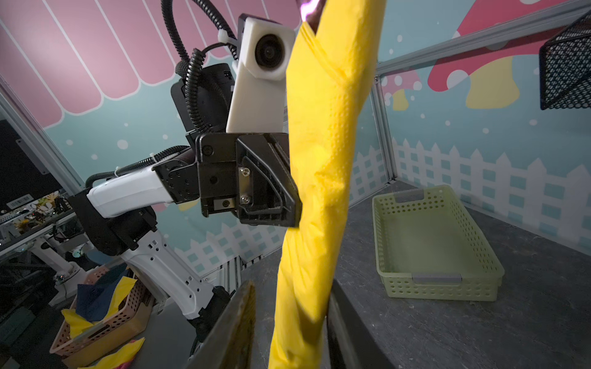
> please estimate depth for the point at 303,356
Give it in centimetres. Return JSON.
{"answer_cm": 9.4}
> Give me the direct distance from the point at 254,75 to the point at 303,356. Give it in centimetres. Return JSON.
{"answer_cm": 15.4}
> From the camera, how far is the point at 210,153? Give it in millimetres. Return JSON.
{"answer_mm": 155}
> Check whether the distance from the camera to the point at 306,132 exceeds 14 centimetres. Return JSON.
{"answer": false}
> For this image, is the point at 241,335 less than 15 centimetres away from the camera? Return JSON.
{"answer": true}
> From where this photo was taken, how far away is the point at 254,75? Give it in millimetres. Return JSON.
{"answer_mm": 143}
